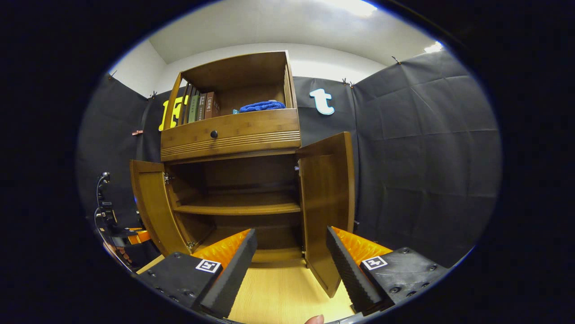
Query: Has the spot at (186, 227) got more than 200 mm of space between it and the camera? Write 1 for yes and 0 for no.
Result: 1
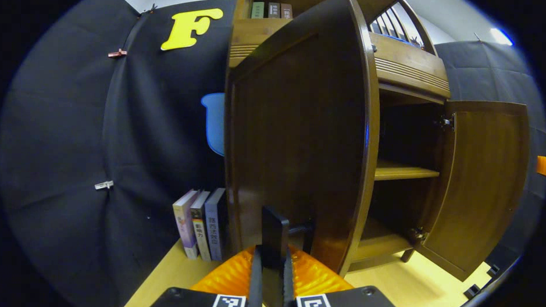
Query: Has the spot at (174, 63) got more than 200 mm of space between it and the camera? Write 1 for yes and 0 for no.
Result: 1
